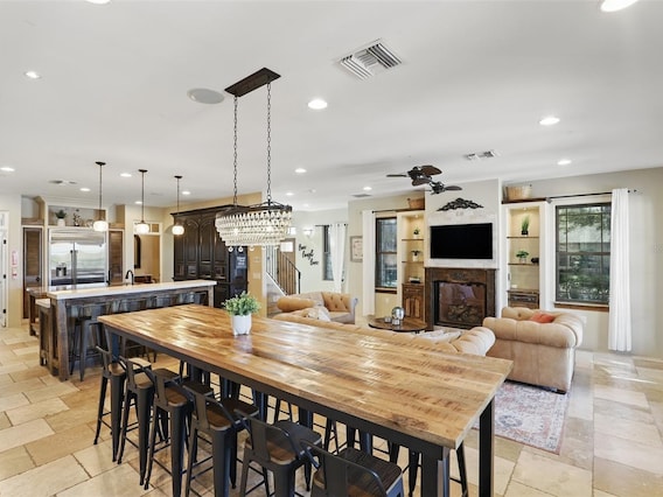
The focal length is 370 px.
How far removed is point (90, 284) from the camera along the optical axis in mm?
8568

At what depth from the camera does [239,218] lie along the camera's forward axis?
10.3ft

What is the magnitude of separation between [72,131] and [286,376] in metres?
3.44

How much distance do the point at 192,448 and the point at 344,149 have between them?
347cm

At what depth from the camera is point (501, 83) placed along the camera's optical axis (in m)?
2.73

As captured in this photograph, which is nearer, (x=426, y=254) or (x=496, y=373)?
(x=496, y=373)

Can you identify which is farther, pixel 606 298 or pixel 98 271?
pixel 98 271

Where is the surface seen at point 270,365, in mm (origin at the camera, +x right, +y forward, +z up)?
(-348, 2058, -662)

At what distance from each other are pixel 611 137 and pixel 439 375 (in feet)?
12.4

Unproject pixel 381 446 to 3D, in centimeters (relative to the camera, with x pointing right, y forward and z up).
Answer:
(41, 307, -164)

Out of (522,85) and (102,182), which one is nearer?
(522,85)

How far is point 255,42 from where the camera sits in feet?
7.02

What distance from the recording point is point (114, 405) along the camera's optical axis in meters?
2.75

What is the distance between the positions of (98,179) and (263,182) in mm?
2740

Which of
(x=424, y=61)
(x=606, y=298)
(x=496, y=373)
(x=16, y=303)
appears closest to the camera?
(x=496, y=373)

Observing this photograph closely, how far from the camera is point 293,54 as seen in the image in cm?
227

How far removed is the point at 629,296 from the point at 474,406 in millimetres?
5679

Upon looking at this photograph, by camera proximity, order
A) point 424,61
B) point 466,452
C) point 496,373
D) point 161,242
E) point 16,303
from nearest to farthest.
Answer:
1. point 496,373
2. point 424,61
3. point 466,452
4. point 16,303
5. point 161,242

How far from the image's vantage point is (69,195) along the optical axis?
782 centimetres

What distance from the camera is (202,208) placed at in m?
8.76

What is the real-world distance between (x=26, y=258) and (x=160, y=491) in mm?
7701

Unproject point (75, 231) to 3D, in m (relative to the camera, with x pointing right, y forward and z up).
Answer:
(-6.00, 8.36, 0.39)

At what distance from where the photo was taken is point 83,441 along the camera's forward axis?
9.74 feet
